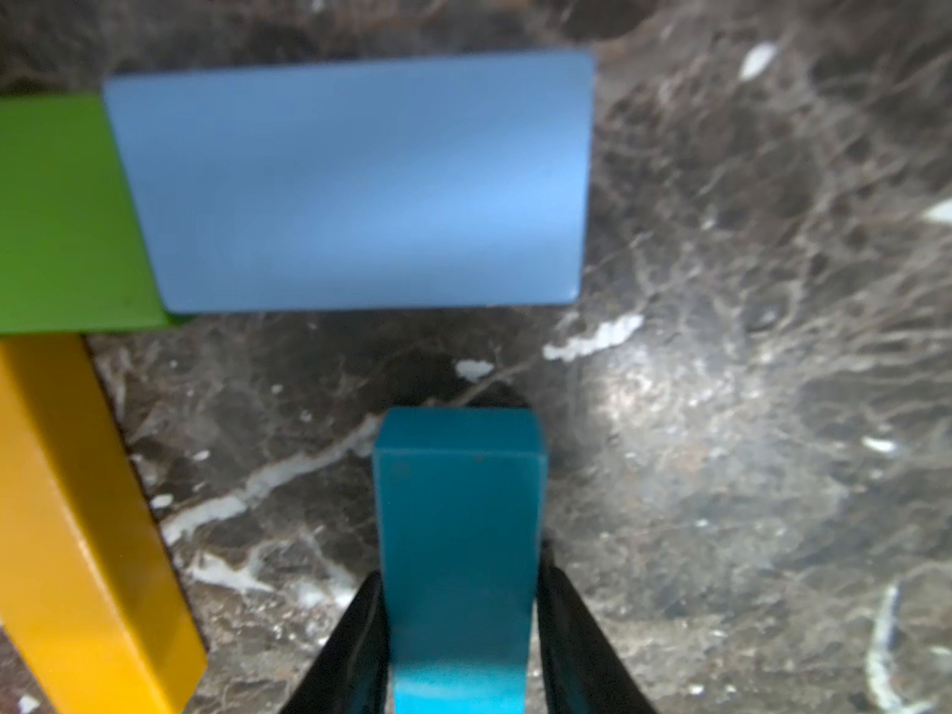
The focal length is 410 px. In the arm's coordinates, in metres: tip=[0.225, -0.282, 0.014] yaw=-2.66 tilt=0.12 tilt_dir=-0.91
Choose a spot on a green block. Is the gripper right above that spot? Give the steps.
Green block: pixel (5, 214)
Going straight down, the gripper lands at: (459, 586)
Error right in the picture ≈ -0.062 m
Error up in the picture ≈ 0.078 m
Picture right, in the arm's axes = (cos(yaw), sin(yaw)) = (cos(-2.66), sin(-2.66)) = (-0.886, -0.463)
Picture up, in the arm's axes = (-sin(yaw), cos(yaw)) = (0.463, -0.886)
Move = error right · picture right + error up · picture up = -0.062 · (-0.886, -0.463) + 0.078 · (0.463, -0.886) = (0.091, -0.040) m
New position = tip + move = (0.225, -0.282) + (0.091, -0.040) = (0.316, -0.322) m
Distance to move = √(0.091² + (-0.040)²) = 0.099 m
Lined up (within 0.02 m)? 0.099 ≥ 0.02, so no
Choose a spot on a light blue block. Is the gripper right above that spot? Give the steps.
Light blue block: pixel (359, 183)
Going straight down, the gripper lands at: (459, 586)
Error right in the picture ≈ -0.012 m
Error up in the picture ≈ 0.082 m
Picture right, in the arm's axes = (cos(yaw), sin(yaw)) = (cos(-2.66), sin(-2.66)) = (-0.886, -0.463)
Picture up, in the arm's axes = (-sin(yaw), cos(yaw)) = (0.463, -0.886)
Move = error right · picture right + error up · picture up = -0.012 · (-0.886, -0.463) + 0.082 · (0.463, -0.886) = (0.049, -0.067) m
New position = tip + move = (0.225, -0.282) + (0.049, -0.067) = (0.274, -0.349) m
Distance to move = √(0.049² + (-0.067)²) = 0.083 m
Lined up (within 0.02 m)? 0.083 ≥ 0.02, so no
